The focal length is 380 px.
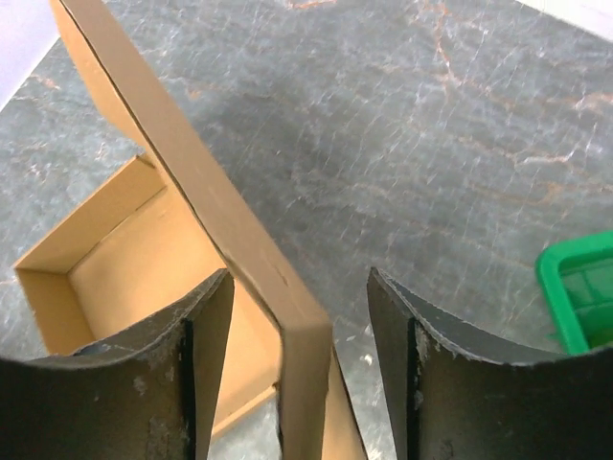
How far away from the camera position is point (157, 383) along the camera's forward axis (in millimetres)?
72

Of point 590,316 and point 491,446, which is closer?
point 491,446

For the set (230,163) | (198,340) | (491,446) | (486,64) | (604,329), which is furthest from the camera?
(230,163)

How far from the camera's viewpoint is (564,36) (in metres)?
0.336

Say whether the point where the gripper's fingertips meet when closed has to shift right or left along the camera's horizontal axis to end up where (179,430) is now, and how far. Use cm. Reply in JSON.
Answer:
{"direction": "left", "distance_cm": 2.6}

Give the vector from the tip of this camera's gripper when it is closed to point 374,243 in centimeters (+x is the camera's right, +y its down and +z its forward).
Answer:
(6.6, -0.6, 19.9)

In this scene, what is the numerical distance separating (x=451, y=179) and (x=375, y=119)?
95 mm

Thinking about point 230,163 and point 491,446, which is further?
point 230,163

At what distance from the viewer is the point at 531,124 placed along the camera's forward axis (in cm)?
32.9

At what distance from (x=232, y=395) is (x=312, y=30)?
39.2 centimetres

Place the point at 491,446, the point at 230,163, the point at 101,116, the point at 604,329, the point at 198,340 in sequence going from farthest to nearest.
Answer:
1. the point at 101,116
2. the point at 230,163
3. the point at 604,329
4. the point at 198,340
5. the point at 491,446

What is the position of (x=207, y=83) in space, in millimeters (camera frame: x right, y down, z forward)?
(-115, -173, 440)

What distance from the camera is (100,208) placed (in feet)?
1.307

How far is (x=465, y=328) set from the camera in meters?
0.087

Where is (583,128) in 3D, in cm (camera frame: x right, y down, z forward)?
(23.9, -8.7, 31.7)

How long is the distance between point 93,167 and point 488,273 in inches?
18.13

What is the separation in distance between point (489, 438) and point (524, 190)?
1.026ft

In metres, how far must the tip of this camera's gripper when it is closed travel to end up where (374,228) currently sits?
0.214

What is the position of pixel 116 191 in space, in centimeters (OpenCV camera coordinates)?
(-20.0, -4.2, 39.5)

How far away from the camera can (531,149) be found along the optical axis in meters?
0.325

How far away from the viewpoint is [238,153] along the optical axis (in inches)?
16.07

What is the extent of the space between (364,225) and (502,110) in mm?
163

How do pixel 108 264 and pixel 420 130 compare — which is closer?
pixel 420 130

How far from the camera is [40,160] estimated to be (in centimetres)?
49.5

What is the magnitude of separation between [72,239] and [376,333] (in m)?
0.389

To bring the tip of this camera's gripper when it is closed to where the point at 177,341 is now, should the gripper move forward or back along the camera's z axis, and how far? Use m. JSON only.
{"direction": "back", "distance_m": 0.065}

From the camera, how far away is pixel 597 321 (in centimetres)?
28.6
